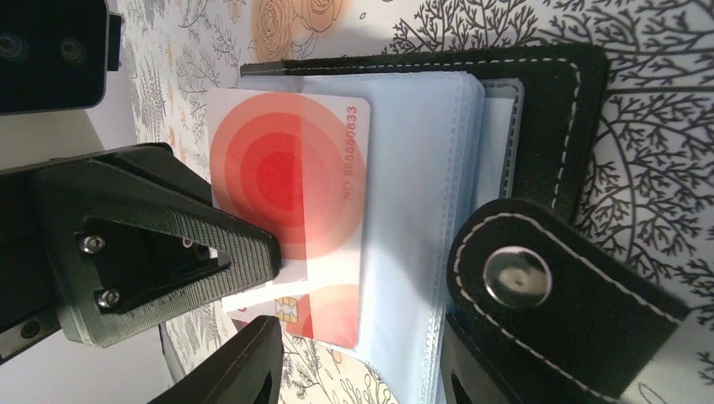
[request] How far into the scene is the spot at (488, 78), counting from the camera?
[reply] 3.0 inches
[request] Identify the one closer to the camera: the spot at (602, 65) or the spot at (177, 337).
[reply] the spot at (602, 65)
[request] the spot at (308, 56) further from lens than the spot at (660, 190)
Return a boolean.
[reply] true
[request] depth from camera for the spot at (599, 118)
[reply] 2.5 inches
[request] Give the 3D distance separating the spot at (599, 118) and the spot at (177, 337).
[reply] 24.2 inches
[request] distance from camera to the spot at (467, 89)?
[reply] 3.0 inches
